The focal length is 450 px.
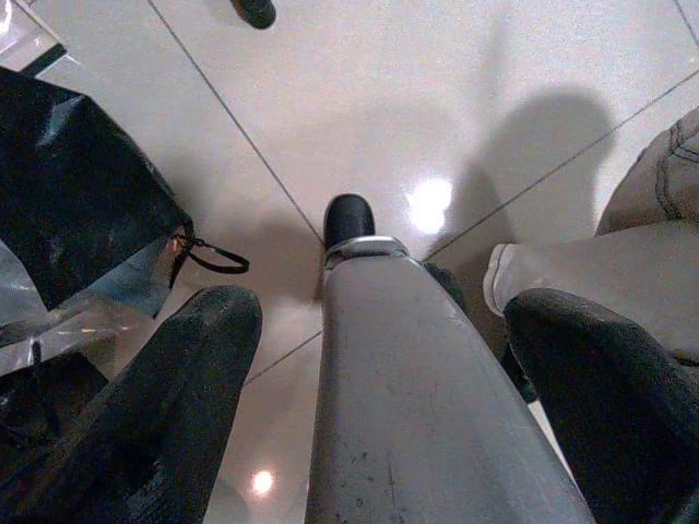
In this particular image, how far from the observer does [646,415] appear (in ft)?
0.211

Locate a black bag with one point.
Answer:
(76,209)

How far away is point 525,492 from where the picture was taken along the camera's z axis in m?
0.100

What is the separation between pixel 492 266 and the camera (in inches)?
23.34

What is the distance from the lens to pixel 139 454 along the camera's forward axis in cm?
5.7

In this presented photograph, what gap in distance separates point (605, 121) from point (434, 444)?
2.055 feet

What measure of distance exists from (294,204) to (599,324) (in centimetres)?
55.5

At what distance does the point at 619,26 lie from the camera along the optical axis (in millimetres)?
579

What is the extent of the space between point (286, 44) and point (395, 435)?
56.7 cm

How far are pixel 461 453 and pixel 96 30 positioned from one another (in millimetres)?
677

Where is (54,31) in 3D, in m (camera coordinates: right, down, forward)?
(-0.385, -0.299, 0.567)

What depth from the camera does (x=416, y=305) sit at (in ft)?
0.600

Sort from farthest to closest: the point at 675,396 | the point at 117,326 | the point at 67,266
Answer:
the point at 117,326 > the point at 67,266 > the point at 675,396

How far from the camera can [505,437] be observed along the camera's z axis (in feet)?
0.377

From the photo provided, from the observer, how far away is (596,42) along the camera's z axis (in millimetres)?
581

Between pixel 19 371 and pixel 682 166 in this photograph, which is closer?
pixel 682 166

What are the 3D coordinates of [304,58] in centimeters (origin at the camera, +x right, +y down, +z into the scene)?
(-6.4, -26.5, 57.2)
